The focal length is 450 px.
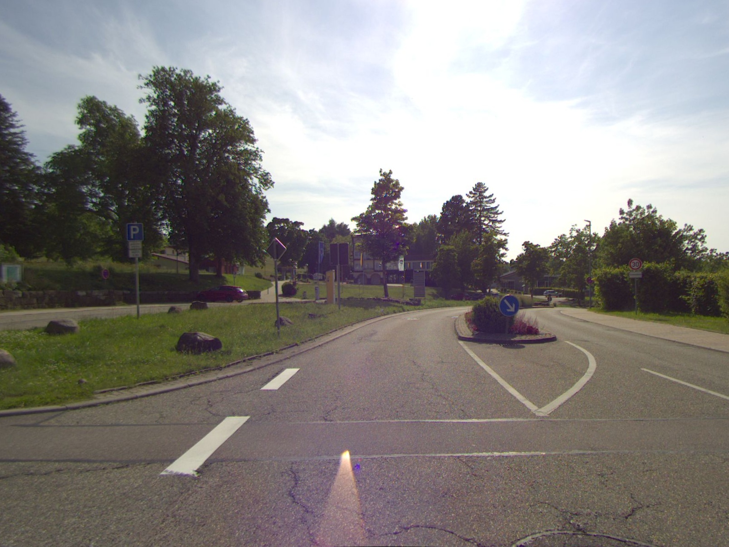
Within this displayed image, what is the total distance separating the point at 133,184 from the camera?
43140 mm

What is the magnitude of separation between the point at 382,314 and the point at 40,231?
80.4 metres

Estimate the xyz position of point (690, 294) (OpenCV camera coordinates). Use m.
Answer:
(18.27, 1.14, 24.13)

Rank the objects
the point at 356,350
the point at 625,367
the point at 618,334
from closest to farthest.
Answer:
the point at 625,367 < the point at 356,350 < the point at 618,334

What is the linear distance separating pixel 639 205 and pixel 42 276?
139 ft

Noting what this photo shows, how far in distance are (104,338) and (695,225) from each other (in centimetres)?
3976

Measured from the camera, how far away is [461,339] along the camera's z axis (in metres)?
11.6

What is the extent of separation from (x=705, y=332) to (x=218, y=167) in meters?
38.8

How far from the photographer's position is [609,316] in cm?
2152

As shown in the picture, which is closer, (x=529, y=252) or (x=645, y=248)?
(x=645, y=248)

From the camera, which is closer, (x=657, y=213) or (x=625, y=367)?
(x=625, y=367)

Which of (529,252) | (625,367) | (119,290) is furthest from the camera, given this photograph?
(529,252)

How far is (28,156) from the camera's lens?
210ft

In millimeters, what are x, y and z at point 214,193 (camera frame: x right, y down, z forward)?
(-15003, -7732, 46130)

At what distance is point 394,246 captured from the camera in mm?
35389

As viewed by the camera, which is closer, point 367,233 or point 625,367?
point 625,367

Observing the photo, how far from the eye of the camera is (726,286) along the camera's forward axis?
13818 millimetres

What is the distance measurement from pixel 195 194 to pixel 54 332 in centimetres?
3315

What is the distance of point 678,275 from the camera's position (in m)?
26.0

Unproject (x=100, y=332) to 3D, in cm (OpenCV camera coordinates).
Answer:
(-531, 116, 936)

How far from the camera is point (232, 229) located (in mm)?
46482

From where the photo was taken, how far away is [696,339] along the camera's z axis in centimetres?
1202

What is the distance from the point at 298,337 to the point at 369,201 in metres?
26.6
